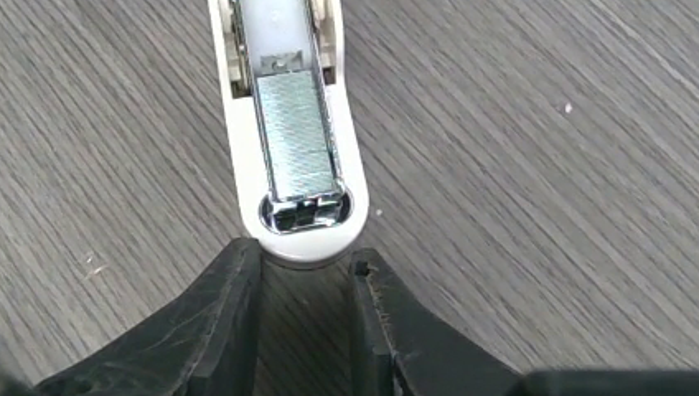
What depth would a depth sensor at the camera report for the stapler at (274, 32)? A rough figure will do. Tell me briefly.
Maybe 6 inches.

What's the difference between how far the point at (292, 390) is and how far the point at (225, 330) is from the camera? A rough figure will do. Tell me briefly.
The point at (292, 390) is farther by 2 inches.

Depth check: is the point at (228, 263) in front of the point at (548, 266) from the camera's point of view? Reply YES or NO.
YES

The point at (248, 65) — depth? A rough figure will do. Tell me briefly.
6 inches from the camera.

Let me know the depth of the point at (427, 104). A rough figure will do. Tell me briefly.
The depth is 7 inches.

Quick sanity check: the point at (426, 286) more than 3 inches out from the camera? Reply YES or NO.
YES

